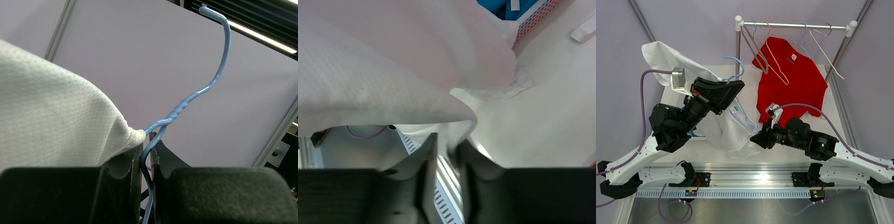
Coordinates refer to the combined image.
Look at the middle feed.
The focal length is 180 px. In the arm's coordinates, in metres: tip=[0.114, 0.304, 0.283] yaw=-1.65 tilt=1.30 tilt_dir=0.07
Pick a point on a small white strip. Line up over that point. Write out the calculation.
Small white strip: at (585, 32)
Going straight down, the gripper lands at: (447, 138)
Gap right in the image ~ 0.185 m
Gap up in the image ~ 0.249 m
Image right, in the arm's axes = (cos(yaw), sin(yaw)) = (cos(-1.65), sin(-1.65)) = (-0.079, -0.997)
Image up, in the arm's axes = (-sin(yaw), cos(yaw)) = (0.997, -0.079)
Move = gap right * image right + gap up * image up = 0.185 * (-0.079, -0.997) + 0.249 * (0.997, -0.079) = (0.234, -0.204) m
New position = tip + move = (0.114, 0.304) + (0.234, -0.204) = (0.348, 0.100) m
Length of the move = sqrt(0.234**2 + (-0.204)**2) = 0.310 m
Lined up to begin with (within 0.02 m)? 0.310 >= 0.02, so no
